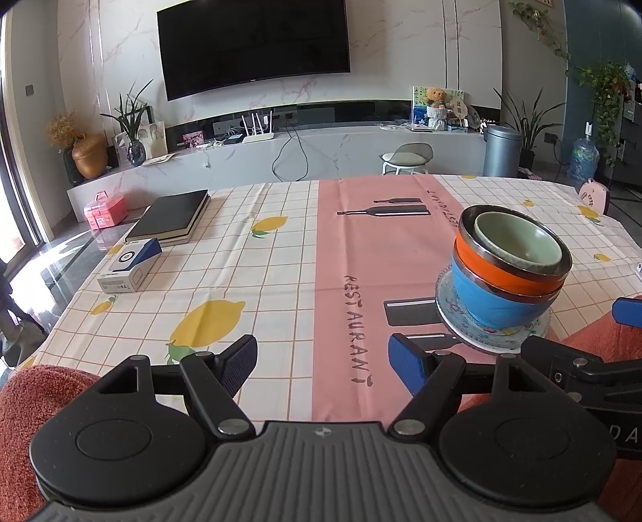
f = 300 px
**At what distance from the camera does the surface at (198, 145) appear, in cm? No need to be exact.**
Roughly 178 cm

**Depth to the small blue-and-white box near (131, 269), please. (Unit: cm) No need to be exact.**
Roughly 39 cm

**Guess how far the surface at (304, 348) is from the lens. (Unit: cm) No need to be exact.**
Roughly 30 cm

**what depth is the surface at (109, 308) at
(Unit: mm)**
Roughly 363 mm

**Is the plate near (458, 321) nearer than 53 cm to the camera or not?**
Yes

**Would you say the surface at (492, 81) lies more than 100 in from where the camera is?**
No

